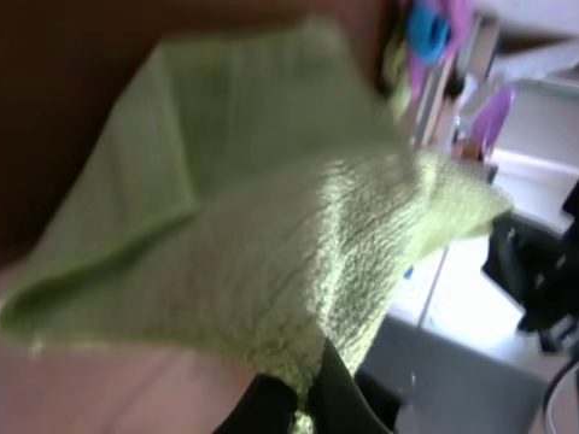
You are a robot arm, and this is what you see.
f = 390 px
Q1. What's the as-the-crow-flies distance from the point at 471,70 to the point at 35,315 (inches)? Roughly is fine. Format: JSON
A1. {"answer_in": 56}

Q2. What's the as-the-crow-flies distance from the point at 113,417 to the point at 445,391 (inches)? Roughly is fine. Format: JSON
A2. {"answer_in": 137}

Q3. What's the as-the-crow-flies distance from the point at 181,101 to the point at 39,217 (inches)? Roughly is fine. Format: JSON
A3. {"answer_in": 3}

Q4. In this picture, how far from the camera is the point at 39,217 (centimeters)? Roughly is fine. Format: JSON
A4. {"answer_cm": 16}

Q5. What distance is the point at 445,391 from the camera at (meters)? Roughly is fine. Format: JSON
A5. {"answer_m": 3.17}

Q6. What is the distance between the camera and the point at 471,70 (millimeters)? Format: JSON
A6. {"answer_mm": 1272}

